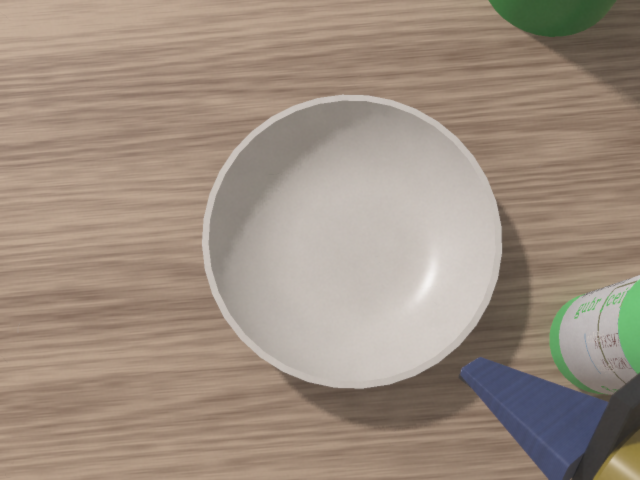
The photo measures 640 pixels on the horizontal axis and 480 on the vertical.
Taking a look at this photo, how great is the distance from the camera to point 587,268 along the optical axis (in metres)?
0.350

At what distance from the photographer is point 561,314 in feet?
1.105

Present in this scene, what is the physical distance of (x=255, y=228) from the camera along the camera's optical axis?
346mm

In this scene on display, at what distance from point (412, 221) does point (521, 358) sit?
85 mm

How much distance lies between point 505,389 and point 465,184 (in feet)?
0.452

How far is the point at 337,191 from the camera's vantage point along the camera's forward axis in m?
0.355

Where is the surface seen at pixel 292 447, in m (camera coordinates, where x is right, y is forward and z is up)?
(-0.013, 0.334, -0.099)

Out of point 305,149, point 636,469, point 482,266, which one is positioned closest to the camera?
point 636,469

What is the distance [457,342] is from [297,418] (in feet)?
0.281

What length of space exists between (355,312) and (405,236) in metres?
0.045

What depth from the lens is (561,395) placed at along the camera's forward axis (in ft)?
0.715

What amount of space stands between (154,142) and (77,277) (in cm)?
7.9

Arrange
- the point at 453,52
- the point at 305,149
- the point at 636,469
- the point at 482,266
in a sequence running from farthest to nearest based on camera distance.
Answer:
the point at 453,52
the point at 305,149
the point at 482,266
the point at 636,469

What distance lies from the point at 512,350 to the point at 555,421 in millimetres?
138

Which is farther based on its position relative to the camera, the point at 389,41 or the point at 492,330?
the point at 389,41

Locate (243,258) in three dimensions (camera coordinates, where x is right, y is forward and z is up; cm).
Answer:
(-3.7, 34.0, -0.9)

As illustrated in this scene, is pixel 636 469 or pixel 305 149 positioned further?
pixel 305 149

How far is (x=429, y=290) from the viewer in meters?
0.341

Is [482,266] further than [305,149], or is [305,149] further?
[305,149]

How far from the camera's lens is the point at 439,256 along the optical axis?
345mm

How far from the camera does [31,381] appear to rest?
34.1 centimetres

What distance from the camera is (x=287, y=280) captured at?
1.135 ft

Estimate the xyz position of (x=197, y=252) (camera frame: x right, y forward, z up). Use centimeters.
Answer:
(-6.2, 35.3, -0.6)
